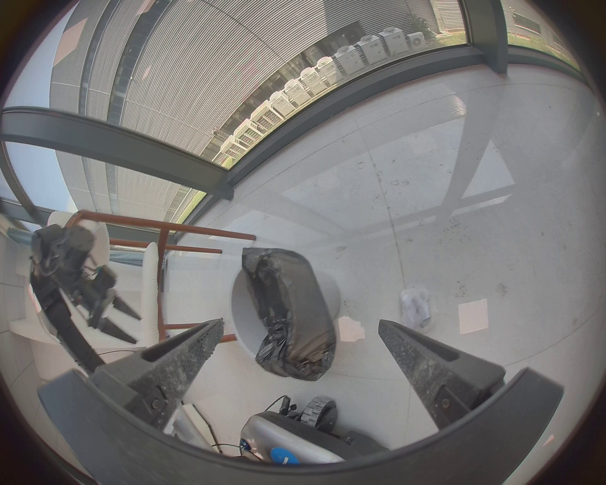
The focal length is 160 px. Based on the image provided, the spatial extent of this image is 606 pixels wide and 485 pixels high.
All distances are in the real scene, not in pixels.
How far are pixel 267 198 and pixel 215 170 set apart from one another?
453 mm

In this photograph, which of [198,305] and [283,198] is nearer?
[283,198]

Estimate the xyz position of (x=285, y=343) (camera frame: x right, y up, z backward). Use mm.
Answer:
(-32, -178, -269)

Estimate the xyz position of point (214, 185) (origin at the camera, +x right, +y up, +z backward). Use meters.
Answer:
(-0.518, 0.345, -0.860)

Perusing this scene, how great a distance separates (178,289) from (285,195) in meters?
1.755

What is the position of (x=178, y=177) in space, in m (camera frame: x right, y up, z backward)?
(-0.640, 0.347, -0.685)

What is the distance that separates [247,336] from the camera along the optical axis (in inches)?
14.25

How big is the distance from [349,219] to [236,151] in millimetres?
769

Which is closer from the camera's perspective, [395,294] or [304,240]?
[395,294]

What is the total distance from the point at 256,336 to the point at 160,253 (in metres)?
0.444

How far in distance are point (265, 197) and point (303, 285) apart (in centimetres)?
57.3

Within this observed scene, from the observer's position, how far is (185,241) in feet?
4.924

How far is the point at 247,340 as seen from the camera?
35.2 centimetres

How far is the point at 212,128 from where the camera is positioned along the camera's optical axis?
0.641 meters

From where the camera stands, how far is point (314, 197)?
581mm

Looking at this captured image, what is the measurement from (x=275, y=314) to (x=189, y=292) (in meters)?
1.395

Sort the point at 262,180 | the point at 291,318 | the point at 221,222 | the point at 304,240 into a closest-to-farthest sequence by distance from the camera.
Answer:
1. the point at 291,318
2. the point at 304,240
3. the point at 262,180
4. the point at 221,222

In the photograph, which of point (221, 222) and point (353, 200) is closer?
point (353, 200)

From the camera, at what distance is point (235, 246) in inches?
33.75

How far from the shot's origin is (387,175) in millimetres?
432

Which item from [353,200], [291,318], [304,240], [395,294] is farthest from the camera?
[304,240]

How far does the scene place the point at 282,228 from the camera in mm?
652

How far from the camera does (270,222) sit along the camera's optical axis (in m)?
0.702
